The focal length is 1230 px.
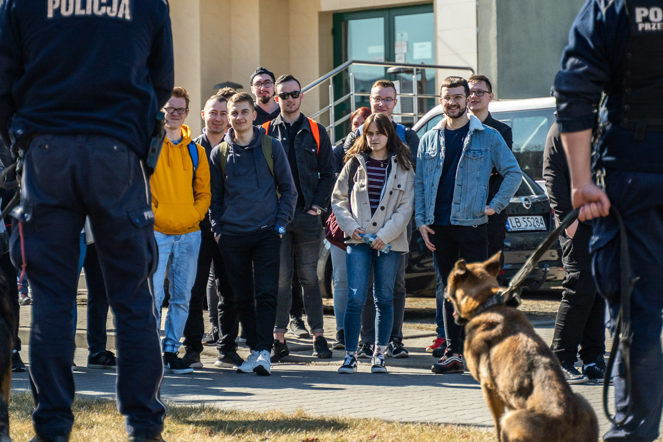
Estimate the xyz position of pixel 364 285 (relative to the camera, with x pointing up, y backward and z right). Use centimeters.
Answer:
(-47, -903, 24)

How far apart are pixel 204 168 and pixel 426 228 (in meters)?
1.67

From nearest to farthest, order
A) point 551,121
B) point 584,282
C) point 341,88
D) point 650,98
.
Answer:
point 650,98
point 584,282
point 551,121
point 341,88

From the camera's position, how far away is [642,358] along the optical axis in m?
4.91

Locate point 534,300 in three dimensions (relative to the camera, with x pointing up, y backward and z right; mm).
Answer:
(-865, -13407, 2210)

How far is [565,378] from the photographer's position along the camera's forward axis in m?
5.01

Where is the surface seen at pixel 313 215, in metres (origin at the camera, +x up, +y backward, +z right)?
(0.05, -9.83, -0.14)

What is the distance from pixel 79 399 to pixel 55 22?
114 inches

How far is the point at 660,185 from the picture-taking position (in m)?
4.81

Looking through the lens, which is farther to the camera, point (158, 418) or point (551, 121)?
point (551, 121)

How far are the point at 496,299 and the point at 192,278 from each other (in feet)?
12.7

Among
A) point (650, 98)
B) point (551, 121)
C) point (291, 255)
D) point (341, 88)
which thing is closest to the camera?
point (650, 98)

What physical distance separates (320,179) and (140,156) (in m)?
4.69

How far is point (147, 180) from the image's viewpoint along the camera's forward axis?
17.2 feet

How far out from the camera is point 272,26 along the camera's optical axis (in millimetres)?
20427

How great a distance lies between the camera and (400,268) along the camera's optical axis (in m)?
9.14

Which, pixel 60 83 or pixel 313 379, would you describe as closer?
pixel 60 83

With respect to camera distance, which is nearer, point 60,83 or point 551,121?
point 60,83

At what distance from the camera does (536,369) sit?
4.98 metres

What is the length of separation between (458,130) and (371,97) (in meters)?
1.76

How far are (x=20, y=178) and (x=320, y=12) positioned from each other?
15.6 meters

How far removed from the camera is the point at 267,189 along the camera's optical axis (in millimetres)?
9051

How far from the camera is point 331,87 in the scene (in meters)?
19.2
